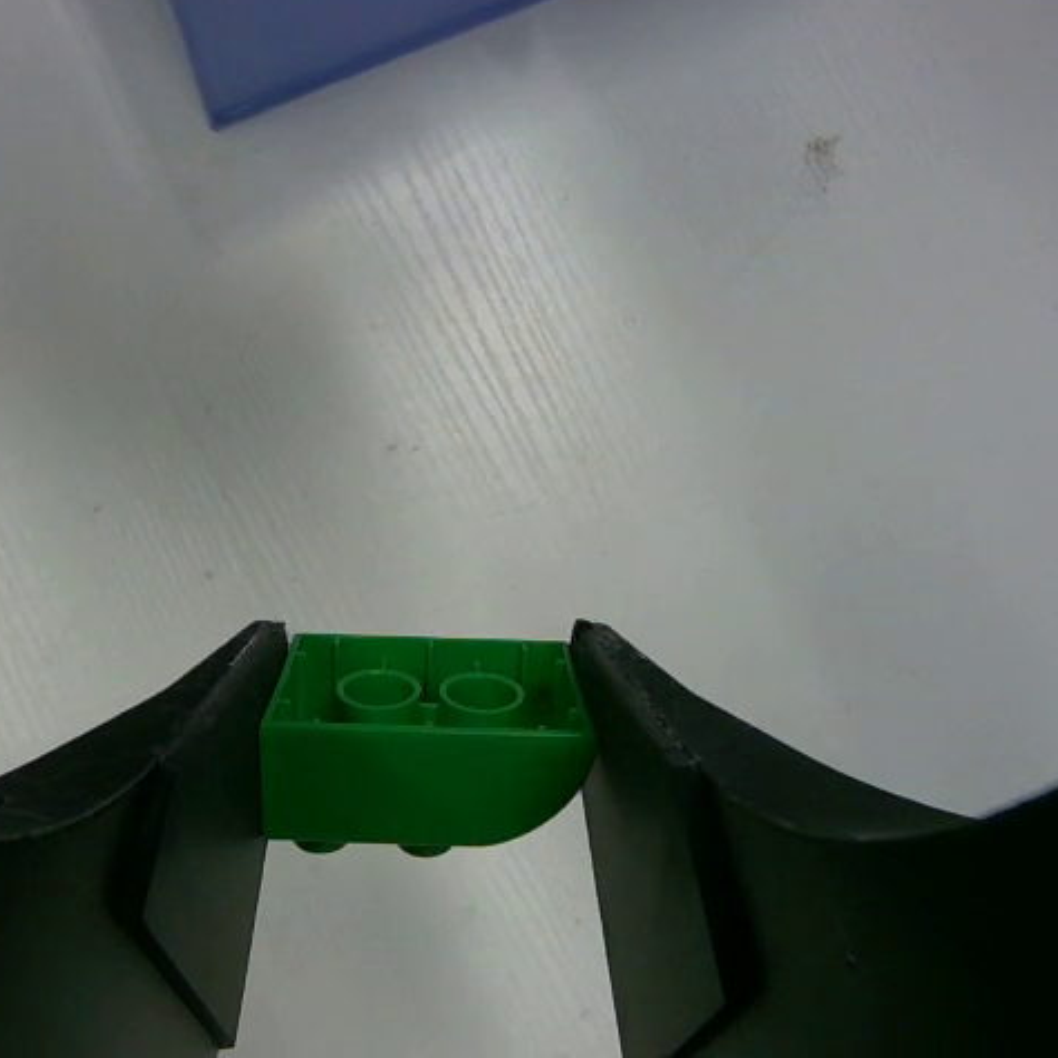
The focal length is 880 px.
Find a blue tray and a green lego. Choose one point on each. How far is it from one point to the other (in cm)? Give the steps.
Blue tray: at (266, 43), depth ≈ 25.1 cm
Green lego: at (420, 744), depth ≈ 12.0 cm
Difference in the image plane ≈ 17.3 cm
Depth difference = 25.1 - 12.0 = 13.1 cm
Distance = sqrt(difference in the image plane^2 + depth difference^2) = sqrt(17.3^2 + 13.1^2) = 21.7 cm
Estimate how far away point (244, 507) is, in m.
0.270
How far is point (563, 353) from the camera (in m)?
0.282
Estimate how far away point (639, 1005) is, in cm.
10.1
